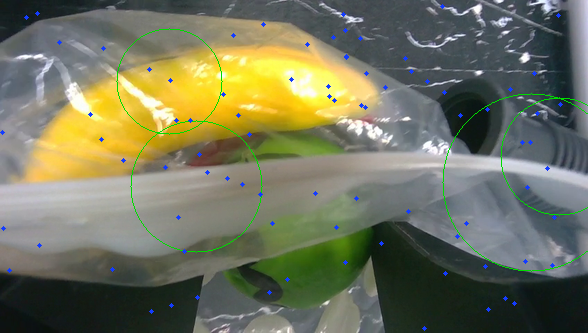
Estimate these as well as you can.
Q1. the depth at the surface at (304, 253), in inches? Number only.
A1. 4.3

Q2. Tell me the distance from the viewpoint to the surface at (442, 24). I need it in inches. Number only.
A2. 7.5

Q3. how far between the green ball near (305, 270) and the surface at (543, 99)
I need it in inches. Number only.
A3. 8.5

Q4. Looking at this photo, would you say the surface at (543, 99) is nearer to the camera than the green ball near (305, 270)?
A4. no

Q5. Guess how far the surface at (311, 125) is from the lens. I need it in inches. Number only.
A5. 4.6

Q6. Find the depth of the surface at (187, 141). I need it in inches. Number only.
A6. 4.4

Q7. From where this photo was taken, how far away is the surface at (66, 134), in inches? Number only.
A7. 4.2

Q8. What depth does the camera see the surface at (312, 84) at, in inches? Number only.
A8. 4.5

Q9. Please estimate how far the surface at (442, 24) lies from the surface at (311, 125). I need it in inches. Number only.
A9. 5.4

